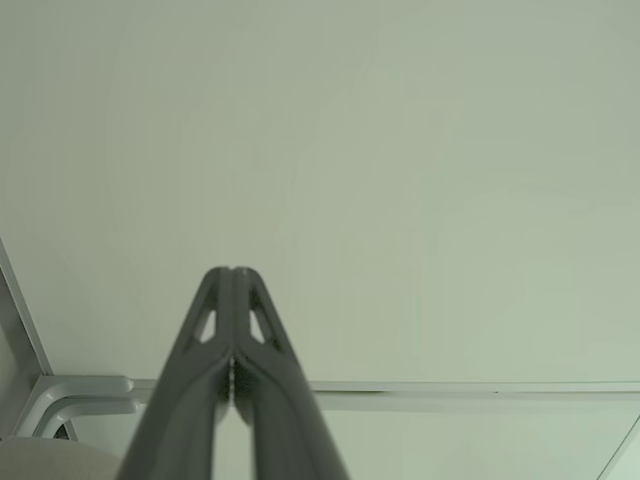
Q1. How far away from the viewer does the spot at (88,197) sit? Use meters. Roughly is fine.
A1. Approximately 0.62m.

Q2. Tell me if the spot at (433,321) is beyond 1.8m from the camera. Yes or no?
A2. No

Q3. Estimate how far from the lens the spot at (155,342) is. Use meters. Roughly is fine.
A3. The depth is 0.78m.

